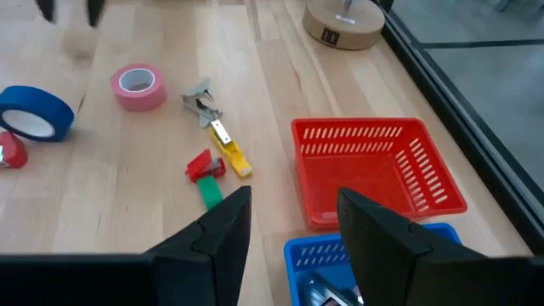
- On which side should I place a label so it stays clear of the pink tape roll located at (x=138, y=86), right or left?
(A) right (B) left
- A
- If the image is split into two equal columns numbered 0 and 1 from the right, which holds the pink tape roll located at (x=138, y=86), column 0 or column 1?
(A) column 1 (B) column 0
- A
